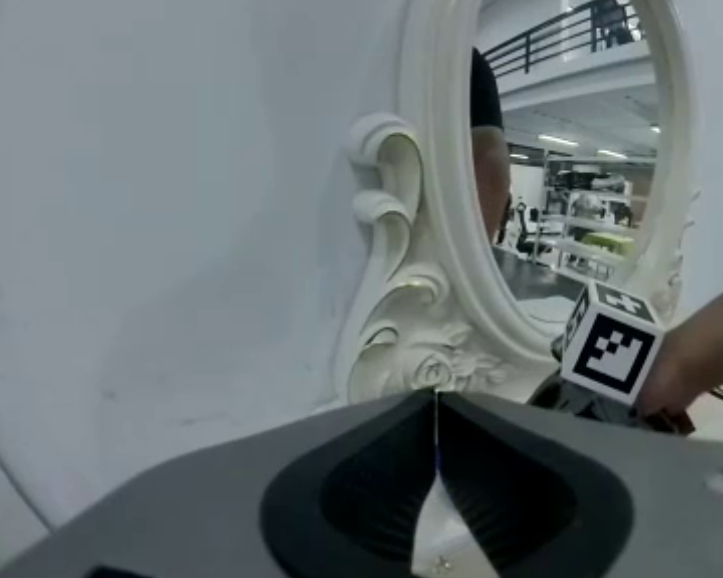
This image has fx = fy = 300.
Q: I'm trying to tell which is farther from the camera, the surface at (153, 334) or the surface at (203, 163). Answer in JSON.
A: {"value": "surface at (153, 334)"}
Q: I'm trying to tell which is farther from the camera, the surface at (450, 205) or the surface at (364, 334). Answer in JSON.
A: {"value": "surface at (364, 334)"}
Q: I'm trying to tell which is farther from the camera, the surface at (454, 49) or the surface at (288, 185). Answer in JSON.
A: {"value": "surface at (288, 185)"}
Q: What is the depth value of the surface at (324, 312) in millimetres? Answer in JSON.
A: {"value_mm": 311}
Q: What distance is there between the surface at (153, 334) and the surface at (288, 185) in millimetres? Answer in JSON.
A: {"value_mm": 195}
Q: need distance the surface at (450, 205) to the surface at (203, 163)
I need it in millimetres. Answer in JSON.
A: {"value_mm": 216}
